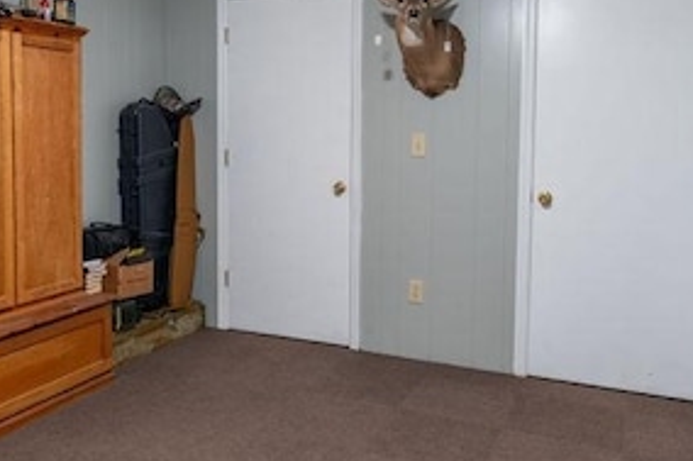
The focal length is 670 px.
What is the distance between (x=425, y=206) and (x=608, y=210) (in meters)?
0.91

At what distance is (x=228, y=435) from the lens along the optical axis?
2.86 meters

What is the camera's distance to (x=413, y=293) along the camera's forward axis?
3.84 metres

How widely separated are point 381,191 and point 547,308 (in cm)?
106

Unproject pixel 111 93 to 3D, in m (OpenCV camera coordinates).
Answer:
(-1.41, -0.82, 3.81)

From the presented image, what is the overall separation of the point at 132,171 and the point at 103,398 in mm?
1327

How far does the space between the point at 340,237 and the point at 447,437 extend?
1391mm

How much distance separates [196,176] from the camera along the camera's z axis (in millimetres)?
4253

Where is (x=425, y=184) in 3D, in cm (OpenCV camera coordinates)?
(42, -27, 373)

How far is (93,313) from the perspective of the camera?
10.6 feet

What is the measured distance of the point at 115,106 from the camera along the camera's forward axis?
3.86m

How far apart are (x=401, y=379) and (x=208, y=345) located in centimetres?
118

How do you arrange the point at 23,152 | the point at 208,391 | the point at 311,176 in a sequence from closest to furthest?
1. the point at 23,152
2. the point at 208,391
3. the point at 311,176

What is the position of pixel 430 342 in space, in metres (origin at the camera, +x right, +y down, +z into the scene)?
(0.45, 0.61, 3.86)

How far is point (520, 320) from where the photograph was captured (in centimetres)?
364

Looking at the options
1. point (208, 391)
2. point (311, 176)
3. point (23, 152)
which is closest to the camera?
point (23, 152)

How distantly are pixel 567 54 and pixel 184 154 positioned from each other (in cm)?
226

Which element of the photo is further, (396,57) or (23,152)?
(396,57)

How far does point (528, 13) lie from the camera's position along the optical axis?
3.40 m

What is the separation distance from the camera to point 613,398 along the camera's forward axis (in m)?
3.43

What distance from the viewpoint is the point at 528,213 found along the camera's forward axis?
355 centimetres

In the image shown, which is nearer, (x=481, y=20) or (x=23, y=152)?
(x=23, y=152)

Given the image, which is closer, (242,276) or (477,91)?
(477,91)
